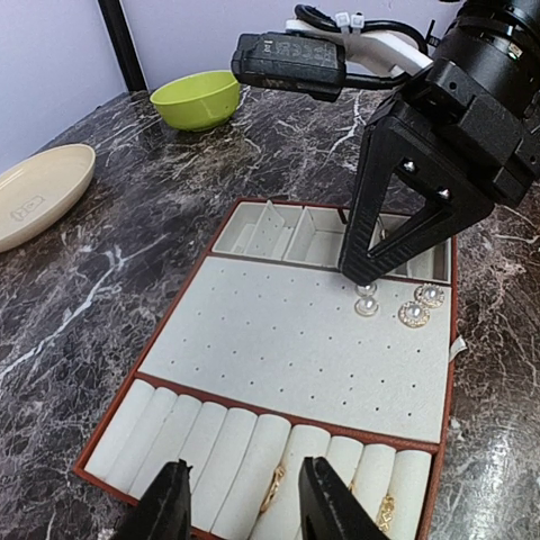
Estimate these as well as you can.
[request] Right or left: which way to slide the gripper toward the plate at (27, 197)?
[reply] left
[request] Tell me the sideways offset of the perforated board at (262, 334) relative to the end effector.
[reply] right by 1.0 centimetres
[request] What horizontal-and-vertical displacement aligns the gripper with the lime green bowl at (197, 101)?
[reply] left by 4.8 centimetres; up by 9.7 centimetres
[request] Camera distance of the plate?
[reply] 41.8 centimetres
[request] In the direction the gripper is pointing, how far off is the lime green bowl?
[reply] 37.1 centimetres
